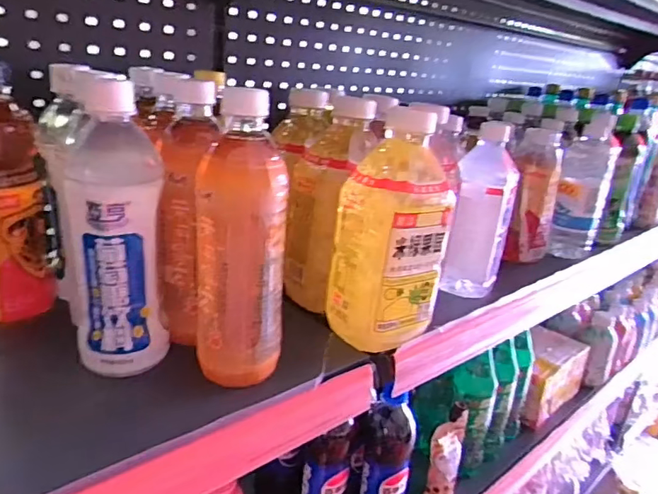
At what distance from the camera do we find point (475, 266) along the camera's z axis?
0.595m

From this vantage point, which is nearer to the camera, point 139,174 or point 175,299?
point 139,174

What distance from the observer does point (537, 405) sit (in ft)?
3.039

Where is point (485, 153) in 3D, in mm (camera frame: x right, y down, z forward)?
(174, -104, 567)

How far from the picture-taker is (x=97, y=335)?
0.379 m

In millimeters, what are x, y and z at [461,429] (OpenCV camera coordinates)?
(193, 266, 744)

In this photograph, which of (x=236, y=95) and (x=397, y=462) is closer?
(x=236, y=95)

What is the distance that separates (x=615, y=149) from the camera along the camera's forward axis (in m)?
0.792

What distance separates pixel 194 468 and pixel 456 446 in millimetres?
525

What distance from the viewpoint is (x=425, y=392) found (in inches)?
31.69

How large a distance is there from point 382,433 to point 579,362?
2.000 feet

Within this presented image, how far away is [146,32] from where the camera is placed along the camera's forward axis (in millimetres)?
509

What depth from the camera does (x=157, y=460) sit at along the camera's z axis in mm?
311

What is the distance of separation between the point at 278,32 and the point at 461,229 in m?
0.318

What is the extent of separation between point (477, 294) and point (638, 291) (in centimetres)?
102.8

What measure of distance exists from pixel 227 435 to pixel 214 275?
0.109 metres

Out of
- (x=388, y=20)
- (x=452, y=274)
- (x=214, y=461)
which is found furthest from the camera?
(x=388, y=20)

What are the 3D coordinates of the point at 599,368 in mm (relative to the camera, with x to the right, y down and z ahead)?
(582, 261, 1099)

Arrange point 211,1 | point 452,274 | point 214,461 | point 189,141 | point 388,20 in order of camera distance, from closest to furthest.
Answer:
point 214,461, point 189,141, point 211,1, point 452,274, point 388,20

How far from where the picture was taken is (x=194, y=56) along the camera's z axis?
1.798 feet

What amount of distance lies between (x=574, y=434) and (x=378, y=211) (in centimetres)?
109.1

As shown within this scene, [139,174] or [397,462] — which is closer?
[139,174]

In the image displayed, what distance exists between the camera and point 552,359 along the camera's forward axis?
1019 mm
